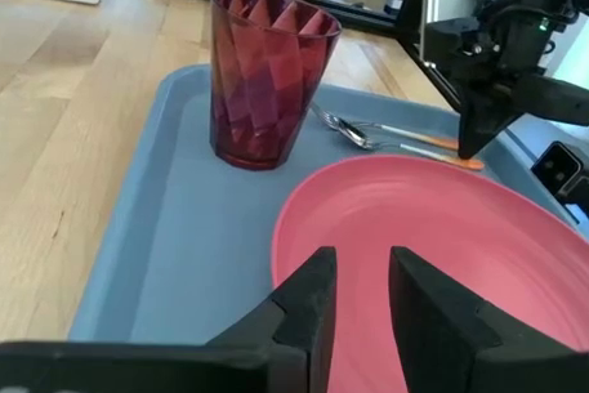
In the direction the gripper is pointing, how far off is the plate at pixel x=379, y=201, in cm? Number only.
21.3
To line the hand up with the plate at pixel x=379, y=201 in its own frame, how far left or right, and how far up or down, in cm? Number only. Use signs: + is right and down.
[3.4, 6.5]
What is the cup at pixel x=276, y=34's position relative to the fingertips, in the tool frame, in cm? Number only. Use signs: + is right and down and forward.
[-4.0, -6.0, 18.2]
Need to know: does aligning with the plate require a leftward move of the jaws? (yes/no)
no
